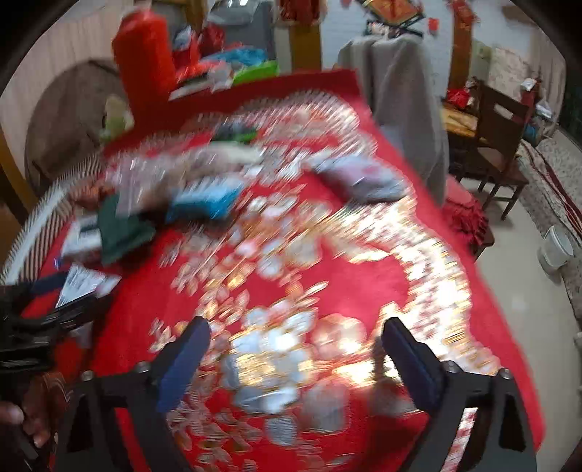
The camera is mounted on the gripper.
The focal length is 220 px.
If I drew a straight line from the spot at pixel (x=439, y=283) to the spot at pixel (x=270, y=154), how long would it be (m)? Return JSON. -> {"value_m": 0.227}
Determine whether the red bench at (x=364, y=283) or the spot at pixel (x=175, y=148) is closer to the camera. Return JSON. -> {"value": "red bench at (x=364, y=283)"}
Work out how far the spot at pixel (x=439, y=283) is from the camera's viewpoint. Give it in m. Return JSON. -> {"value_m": 0.133}
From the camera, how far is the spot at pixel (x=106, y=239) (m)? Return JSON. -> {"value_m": 0.144}
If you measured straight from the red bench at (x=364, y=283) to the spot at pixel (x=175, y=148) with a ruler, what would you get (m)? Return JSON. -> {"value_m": 0.356}
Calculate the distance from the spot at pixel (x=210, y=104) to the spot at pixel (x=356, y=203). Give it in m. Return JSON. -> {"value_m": 0.314}
